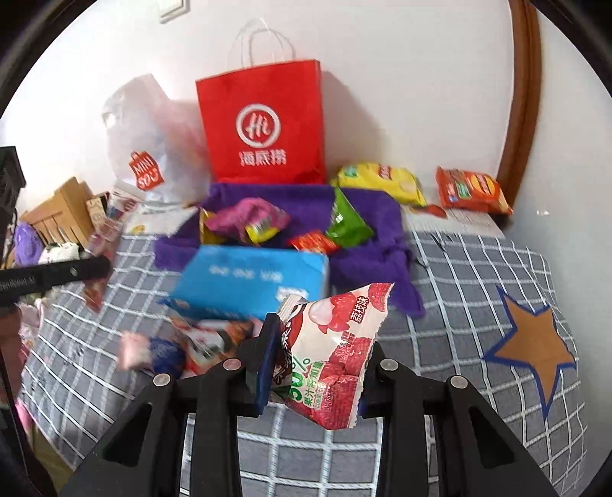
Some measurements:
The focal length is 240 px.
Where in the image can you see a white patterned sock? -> I can't spot any white patterned sock.
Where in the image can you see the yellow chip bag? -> (383, 182)
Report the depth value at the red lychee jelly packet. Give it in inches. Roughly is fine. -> 3 inches
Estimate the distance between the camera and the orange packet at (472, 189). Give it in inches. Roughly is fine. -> 16 inches
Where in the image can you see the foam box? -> I can't find the foam box in this picture.
